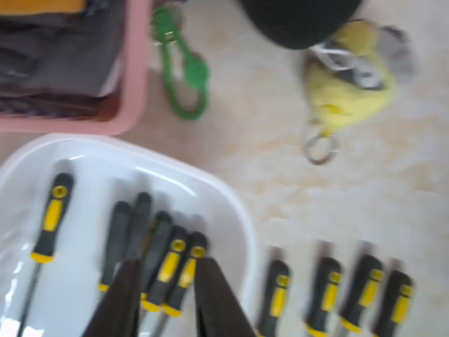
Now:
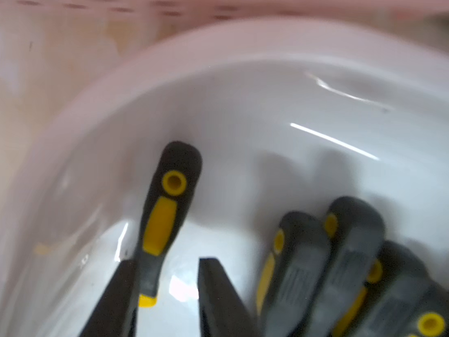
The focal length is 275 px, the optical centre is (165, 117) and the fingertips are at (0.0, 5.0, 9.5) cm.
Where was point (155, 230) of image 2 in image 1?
[51, 217]
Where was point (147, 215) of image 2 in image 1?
[46, 210]
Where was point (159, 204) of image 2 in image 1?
[52, 203]
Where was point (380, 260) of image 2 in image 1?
[156, 219]
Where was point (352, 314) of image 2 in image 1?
[145, 245]
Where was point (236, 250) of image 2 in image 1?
[97, 225]
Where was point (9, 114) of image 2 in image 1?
out of view
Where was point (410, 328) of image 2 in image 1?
[169, 248]
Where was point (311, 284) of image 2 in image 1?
[123, 232]
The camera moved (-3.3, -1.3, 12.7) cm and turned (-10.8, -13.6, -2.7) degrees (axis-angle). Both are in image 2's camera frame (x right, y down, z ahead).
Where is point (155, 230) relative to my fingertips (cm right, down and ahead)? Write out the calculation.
Match in image 1: (51, 217)
Lens distortion: small
Corrected for the turn = (51, 217) rotated by (10.8, 13.6, 2.7) degrees = (122, 153)
Shift in y = 153 - 230 = -77 px
Pixels from centre = 153 - 117 = 36 px
Depth = (focal length × move down - pixels from centre × move ahead) / shift = (275 × (-1.3) - 36 × 12.7) / (-77) = (-357.5 - 457.2) / (-77) = -814.7 / (-77) = 10.6 cm
Right of the camera ≈ -0.4 cm
Down from the camera ≈ 4.1 cm
Offset = (right, down, depth) - fingertips = (-0.4, 4.1, 10.6) - (0.0, 5.0, 9.5) = (-0.4, -0.9, 1.1) cm
Between the fingers? maybe
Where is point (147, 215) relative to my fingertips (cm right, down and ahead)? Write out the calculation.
Match in image 1: (46, 210)
Lens distortion: small
Corrected for the turn = (46, 210) rotated by (10.8, 13.6, 2.7) degrees = (118, 147)
Shift in y = 147 - 215 = -68 px
Pixels from centre = 147 - 117 = 30 px
Depth = (focal length × move down - pixels from centre × move ahead) / shift = (275 × (-1.3) - 30 × 12.7) / (-68) = (-357.5 - 381) / (-68) = -738.5 / (-68) = 10.9 cm
Right of the camera ≈ -0.7 cm
Down from the camera ≈ 3.6 cm
Offset = (right, down, depth) - fingertips = (-0.7, 3.6, 10.9) - (0.0, 5.0, 9.5) = (-0.7, -1.4, 1.4) cm
Between the fingers? no
